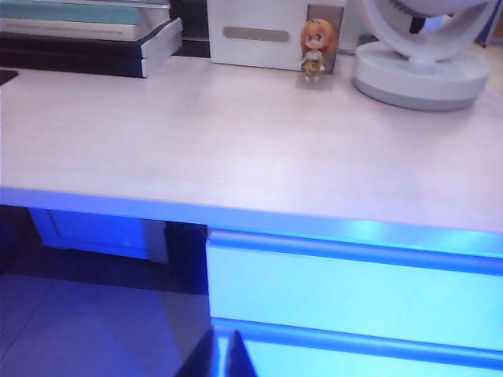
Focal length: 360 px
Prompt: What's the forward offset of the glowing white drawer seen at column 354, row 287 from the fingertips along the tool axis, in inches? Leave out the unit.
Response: 8.8

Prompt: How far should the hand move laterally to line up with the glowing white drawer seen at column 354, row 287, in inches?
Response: 4.3 right

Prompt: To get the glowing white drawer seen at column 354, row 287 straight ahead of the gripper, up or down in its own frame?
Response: down

